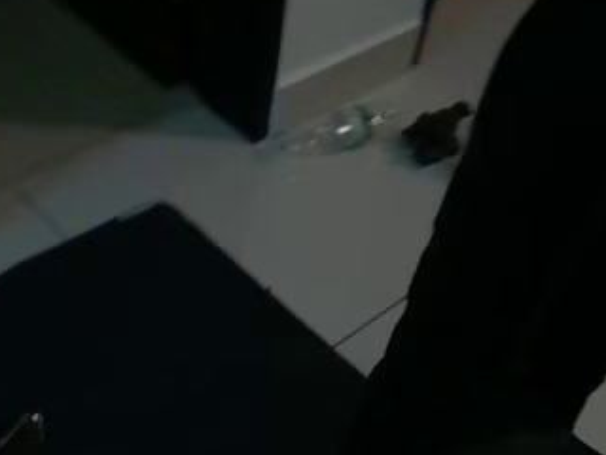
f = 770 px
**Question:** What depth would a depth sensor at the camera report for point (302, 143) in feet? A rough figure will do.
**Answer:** Depth: 4 ft.

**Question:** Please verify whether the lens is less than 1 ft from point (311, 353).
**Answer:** nope

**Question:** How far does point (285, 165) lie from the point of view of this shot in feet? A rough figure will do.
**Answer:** It's about 4 ft away.

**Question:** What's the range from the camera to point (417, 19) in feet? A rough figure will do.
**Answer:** Depth: 5 ft.

